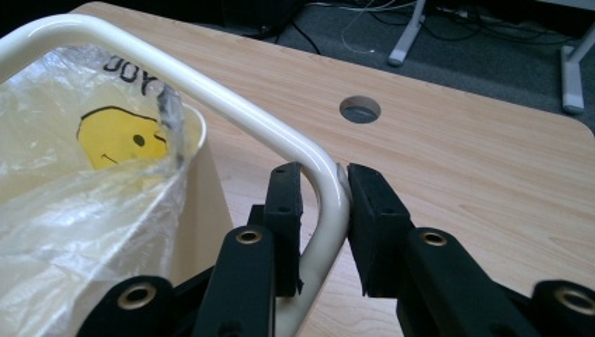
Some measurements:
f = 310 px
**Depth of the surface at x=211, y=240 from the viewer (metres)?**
0.204 metres

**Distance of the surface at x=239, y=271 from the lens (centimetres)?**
5.9 centimetres

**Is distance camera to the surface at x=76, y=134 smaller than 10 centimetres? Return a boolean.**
False

